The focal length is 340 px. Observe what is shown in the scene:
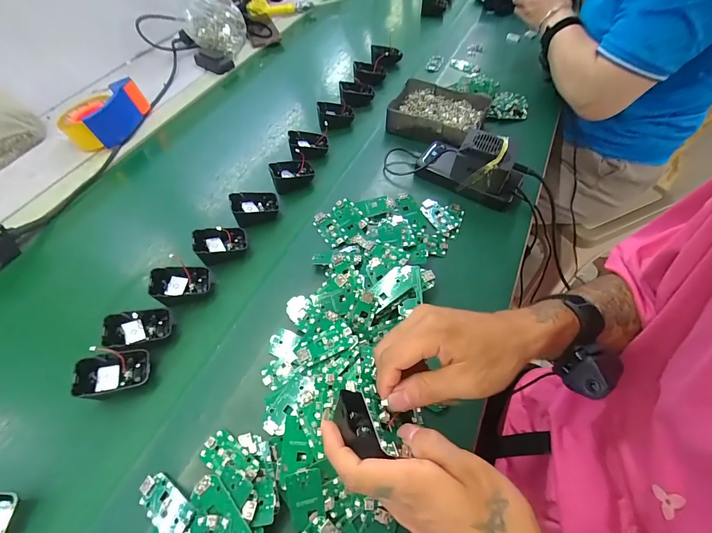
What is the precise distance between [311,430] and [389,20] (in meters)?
1.159

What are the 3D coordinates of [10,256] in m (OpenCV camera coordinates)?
(-0.506, -0.014, 0.481)

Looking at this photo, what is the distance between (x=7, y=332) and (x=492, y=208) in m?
0.787

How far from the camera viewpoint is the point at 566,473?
356 mm

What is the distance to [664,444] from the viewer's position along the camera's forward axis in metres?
0.287

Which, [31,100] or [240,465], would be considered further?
[31,100]

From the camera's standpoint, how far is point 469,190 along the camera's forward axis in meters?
0.505

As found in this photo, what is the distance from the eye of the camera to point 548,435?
39.7 centimetres

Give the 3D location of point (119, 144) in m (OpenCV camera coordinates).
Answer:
(-0.445, -0.228, 0.622)

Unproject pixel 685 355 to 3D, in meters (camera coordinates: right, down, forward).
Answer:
(0.256, 0.070, 0.266)

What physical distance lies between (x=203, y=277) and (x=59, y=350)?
372mm

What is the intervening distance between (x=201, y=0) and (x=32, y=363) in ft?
2.853

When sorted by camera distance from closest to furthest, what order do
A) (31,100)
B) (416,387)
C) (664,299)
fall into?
(416,387)
(664,299)
(31,100)

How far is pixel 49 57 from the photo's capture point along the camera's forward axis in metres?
0.988

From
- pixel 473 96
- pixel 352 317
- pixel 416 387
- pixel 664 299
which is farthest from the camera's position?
pixel 473 96

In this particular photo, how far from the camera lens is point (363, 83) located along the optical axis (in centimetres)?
67.2

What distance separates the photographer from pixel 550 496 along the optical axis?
0.365 m

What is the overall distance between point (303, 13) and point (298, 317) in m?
0.986

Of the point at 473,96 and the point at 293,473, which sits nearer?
the point at 293,473

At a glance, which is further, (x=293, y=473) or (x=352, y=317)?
(x=352, y=317)

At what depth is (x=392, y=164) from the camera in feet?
1.884

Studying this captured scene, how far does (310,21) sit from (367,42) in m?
0.275

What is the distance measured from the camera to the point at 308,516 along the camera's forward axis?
29.6cm
